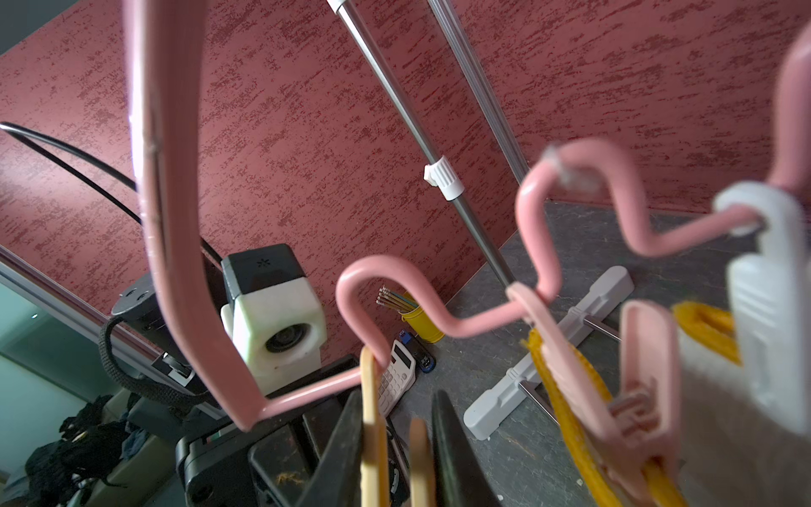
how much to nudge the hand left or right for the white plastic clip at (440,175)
Right: 0.048 m
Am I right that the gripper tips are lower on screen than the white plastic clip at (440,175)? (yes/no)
Yes
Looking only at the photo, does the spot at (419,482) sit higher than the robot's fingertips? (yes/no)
No
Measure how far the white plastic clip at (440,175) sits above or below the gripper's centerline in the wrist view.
Up: 0.003 m
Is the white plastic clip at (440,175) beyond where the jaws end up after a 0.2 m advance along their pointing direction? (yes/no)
Yes
